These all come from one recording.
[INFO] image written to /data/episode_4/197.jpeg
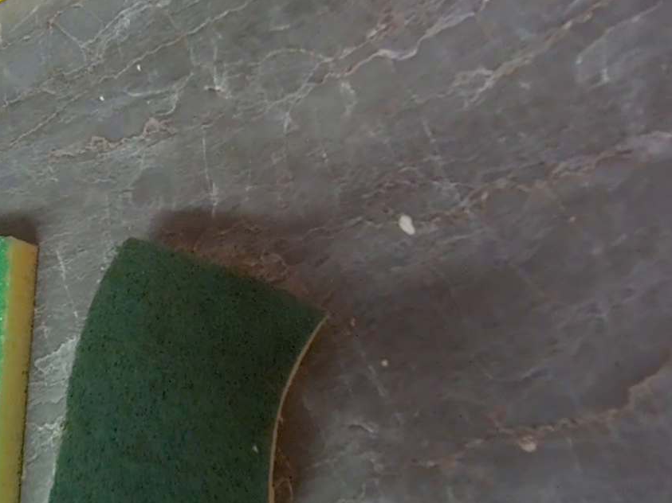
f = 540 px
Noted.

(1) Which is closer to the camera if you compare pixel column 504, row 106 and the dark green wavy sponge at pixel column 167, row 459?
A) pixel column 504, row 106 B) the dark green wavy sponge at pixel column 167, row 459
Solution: B
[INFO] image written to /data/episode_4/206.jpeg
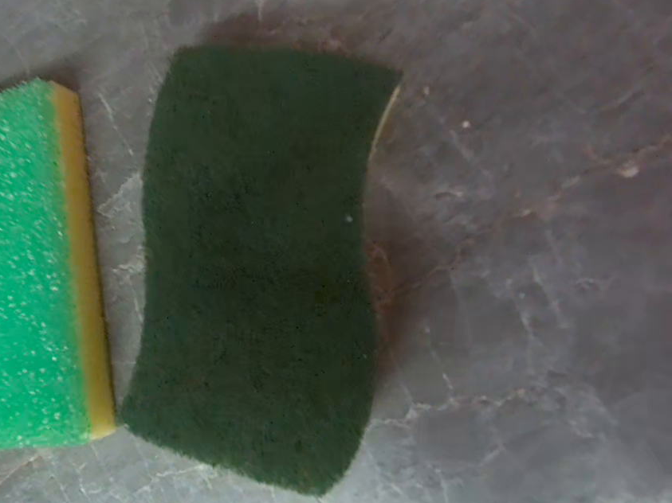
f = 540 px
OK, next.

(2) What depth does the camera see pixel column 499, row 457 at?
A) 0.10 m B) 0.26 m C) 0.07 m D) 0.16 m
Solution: D
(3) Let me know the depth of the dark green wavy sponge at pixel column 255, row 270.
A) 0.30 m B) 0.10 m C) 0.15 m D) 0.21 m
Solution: C
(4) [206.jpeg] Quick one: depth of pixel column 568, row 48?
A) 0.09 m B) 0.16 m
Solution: B
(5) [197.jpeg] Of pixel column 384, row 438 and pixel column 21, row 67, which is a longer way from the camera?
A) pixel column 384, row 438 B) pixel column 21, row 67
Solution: B
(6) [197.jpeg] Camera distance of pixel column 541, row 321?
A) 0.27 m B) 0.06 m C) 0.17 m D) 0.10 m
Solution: C
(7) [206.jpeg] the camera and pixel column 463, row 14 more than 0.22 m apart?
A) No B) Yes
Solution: A
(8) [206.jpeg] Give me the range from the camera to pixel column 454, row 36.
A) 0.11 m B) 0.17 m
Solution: B
